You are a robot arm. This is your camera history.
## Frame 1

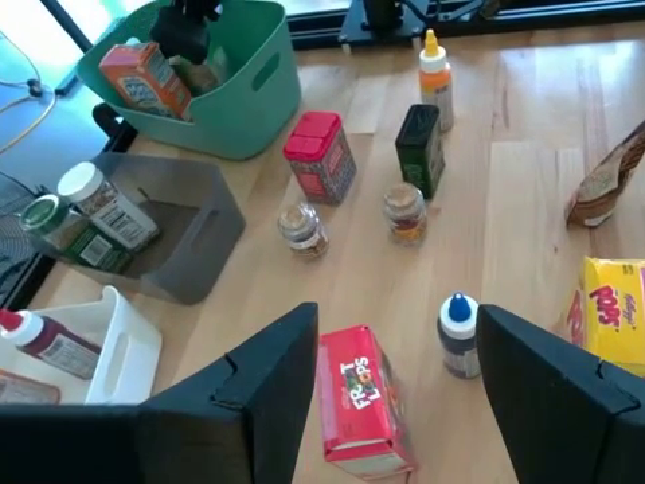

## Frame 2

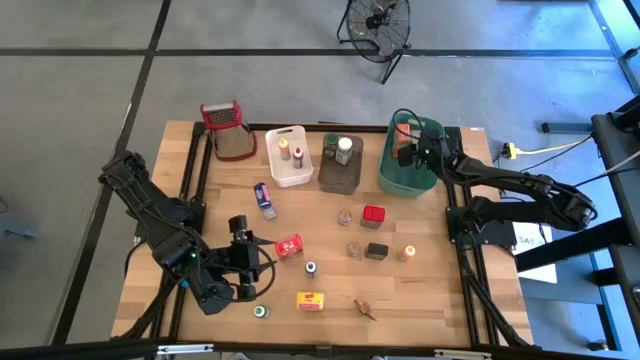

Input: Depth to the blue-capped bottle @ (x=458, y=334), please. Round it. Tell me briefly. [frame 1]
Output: I'd say 28 cm.
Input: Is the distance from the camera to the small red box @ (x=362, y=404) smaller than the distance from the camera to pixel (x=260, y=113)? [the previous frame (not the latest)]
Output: Yep.
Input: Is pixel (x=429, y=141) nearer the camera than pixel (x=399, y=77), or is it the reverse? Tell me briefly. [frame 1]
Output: That's pixel (x=429, y=141).
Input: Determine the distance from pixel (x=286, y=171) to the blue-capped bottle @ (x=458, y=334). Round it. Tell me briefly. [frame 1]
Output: Close to 34 cm.
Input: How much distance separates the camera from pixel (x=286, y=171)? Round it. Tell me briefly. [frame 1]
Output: Maybe 55 cm.
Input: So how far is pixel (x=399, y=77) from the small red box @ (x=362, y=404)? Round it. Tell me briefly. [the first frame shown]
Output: roughly 48 cm
